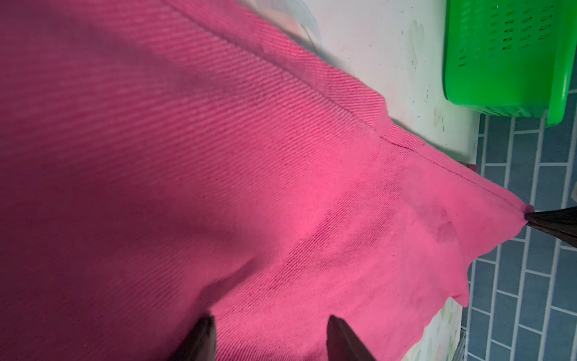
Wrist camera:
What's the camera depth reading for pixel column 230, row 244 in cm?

The camera is separated from pixel column 230, row 244 by 9.2 centimetres.

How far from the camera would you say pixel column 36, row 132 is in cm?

The z-distance from the camera to pixel column 36, row 132 is 5.3 centimetres.

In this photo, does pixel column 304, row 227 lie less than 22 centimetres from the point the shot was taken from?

Yes.

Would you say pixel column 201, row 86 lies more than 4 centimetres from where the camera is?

Yes.

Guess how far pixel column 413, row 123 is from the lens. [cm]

The distance between the camera and pixel column 413, row 123 comes out to 25.1 centimetres.

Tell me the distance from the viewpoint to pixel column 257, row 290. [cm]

The camera sees pixel column 257, row 290 at a depth of 10.5 centimetres.

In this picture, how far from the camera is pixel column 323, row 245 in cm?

The estimated depth of pixel column 323, row 245 from the camera is 13.7 centimetres.

